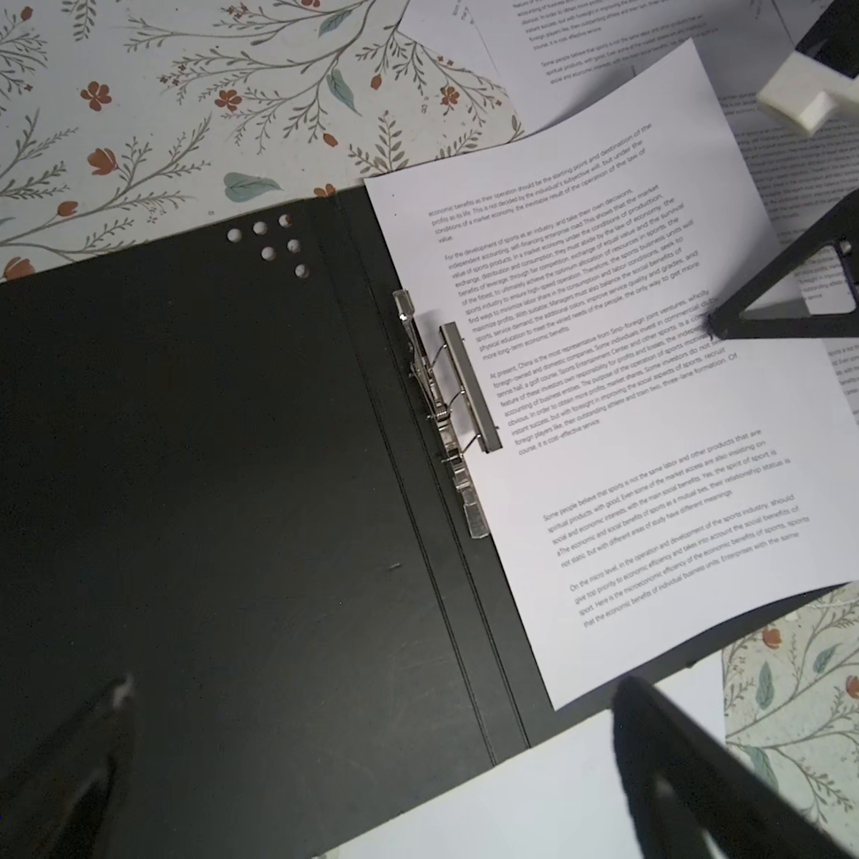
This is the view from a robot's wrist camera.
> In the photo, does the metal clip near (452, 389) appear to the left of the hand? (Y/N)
N.
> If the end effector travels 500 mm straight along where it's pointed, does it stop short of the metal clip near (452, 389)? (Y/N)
N.
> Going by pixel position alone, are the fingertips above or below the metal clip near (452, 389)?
Below.
